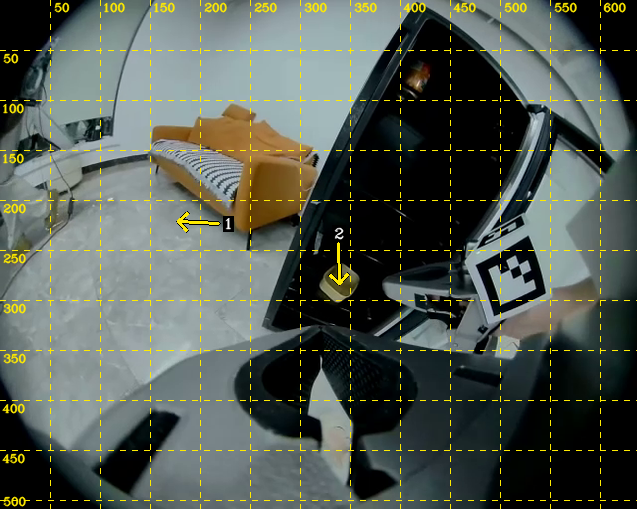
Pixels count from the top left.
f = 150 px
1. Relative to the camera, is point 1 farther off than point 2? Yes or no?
yes
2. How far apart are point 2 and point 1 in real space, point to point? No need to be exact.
approximately 1.06 m
